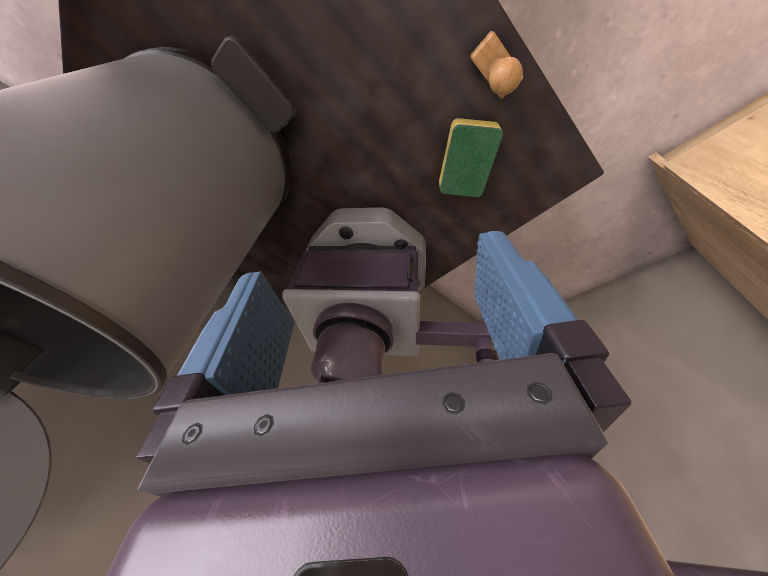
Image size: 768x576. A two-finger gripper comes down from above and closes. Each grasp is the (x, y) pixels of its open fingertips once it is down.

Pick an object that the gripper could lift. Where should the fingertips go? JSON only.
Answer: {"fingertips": [[482, 95], [523, 46]]}

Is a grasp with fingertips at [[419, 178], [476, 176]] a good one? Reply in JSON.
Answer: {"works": false, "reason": "finger_hits_object"}

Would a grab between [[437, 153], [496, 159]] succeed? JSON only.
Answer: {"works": true}

